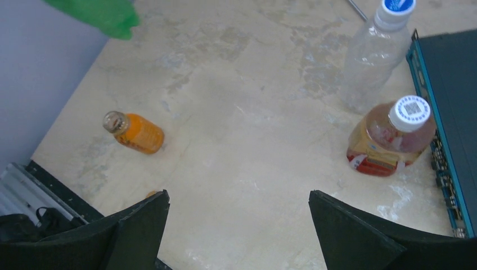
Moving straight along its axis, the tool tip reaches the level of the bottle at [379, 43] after eighteen centimetres.
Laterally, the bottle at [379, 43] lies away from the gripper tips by fifteen centimetres to the right.
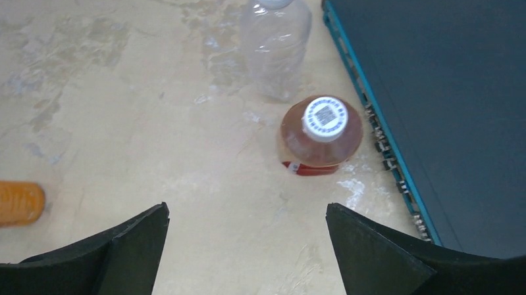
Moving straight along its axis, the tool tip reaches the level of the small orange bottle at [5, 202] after thirteen centimetres.
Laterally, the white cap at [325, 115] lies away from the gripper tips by five centimetres to the right.
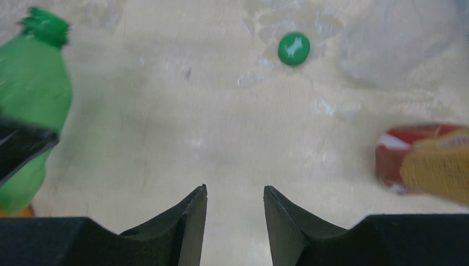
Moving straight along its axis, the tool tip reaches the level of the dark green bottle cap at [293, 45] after fourteen centimetres.
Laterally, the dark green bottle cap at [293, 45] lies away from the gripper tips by six centimetres to the right.
